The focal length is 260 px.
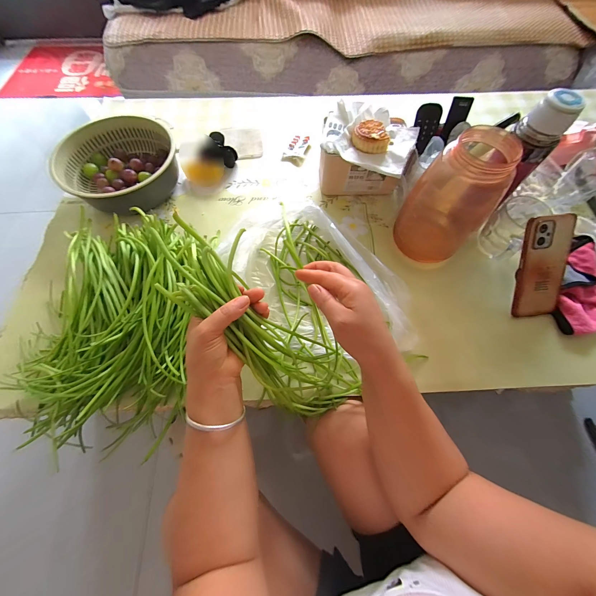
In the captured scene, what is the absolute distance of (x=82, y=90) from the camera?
5.381 feet

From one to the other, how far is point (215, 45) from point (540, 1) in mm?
1395

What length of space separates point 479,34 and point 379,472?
56.77 inches

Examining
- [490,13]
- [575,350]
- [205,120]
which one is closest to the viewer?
[575,350]

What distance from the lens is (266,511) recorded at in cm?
38.7

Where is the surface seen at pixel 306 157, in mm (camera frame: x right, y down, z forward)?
(21, -330, 604)

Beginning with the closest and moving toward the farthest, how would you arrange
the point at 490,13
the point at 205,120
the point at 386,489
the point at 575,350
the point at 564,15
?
the point at 386,489 → the point at 575,350 → the point at 205,120 → the point at 490,13 → the point at 564,15

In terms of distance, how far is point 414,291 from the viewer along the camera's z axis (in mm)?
485

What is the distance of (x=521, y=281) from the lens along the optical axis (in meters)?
0.427

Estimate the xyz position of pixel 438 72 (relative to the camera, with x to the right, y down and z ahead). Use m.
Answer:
(0.550, -0.879, 1.003)

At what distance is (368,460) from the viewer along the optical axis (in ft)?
1.109

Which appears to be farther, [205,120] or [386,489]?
[205,120]

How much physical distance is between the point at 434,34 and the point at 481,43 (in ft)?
0.577

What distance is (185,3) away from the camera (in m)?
1.023

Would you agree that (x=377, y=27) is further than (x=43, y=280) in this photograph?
Yes

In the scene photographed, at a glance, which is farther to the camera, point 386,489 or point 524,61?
point 524,61

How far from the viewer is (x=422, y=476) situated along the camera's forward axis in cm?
29.2

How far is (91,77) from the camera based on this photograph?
1680mm

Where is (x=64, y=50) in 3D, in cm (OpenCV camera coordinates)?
(-160.4, -170.5, 176.7)

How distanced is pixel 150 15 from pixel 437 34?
1081mm

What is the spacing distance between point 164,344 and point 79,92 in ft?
7.233

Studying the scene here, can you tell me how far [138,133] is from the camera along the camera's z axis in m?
0.556

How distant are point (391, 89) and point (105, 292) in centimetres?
124.7
